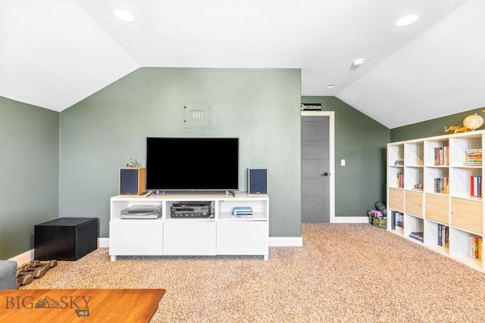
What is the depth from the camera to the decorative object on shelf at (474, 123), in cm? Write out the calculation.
Edge pixels: (462, 122), (483, 121)
Physical span across the line of sight: about 22.9 cm
Span in the image = sqrt((483 - 462)^2 + (122 - 121)^2) = 21 px
Focal length: about 250 px
Depth = focal length * physical span / span in the image = 250 * 22.9 / 21 = 272.6 cm
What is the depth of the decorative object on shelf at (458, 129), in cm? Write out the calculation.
Edge pixels: (443, 131), (470, 129)
Physical span across the line of sight: about 31.5 cm
Span in the image = sqrt((470 - 443)^2 + (131 - 129)^2) = 27 px
Depth = focal length * physical span / span in the image = 250 * 31.5 / 27 = 291.7 cm
